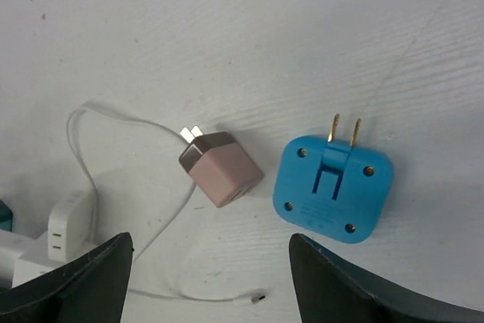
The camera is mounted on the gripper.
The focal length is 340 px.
Listing them right to left as the camera sees them, which should I name first, the blue plug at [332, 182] or the narrow white socket adapter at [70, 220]?
a: the blue plug
b: the narrow white socket adapter
a
Would telling the robot to swing its gripper rightward in the camera frame send it away from it or toward it, with respect to the blue plug?
a: toward it
b: away from it
a
If I nudge the narrow white socket adapter horizontally to increase its separation from the gripper, does it move left or right?
a: left
b: right
a
Would the camera flash's light be stronger by the time it reached the blue plug than at the narrow white socket adapter?
a: no
b: yes
b
